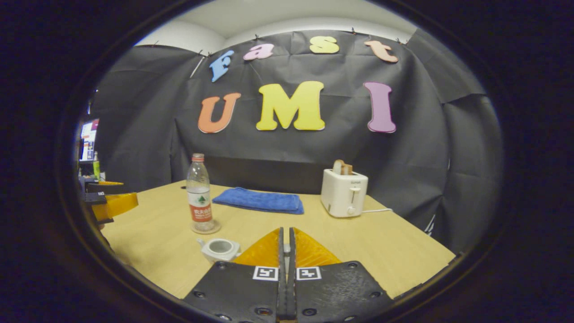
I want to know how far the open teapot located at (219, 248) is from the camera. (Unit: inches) Maybe 8.2 in.
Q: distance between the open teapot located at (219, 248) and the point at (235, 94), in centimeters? 87.5 cm
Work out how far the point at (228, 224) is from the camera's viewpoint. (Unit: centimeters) Estimated at 39.3 cm.
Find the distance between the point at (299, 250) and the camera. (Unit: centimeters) It's 9.6 cm away.
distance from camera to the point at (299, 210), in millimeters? It's roughly 523 mm from the lens.
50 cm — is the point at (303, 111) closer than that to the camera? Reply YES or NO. NO
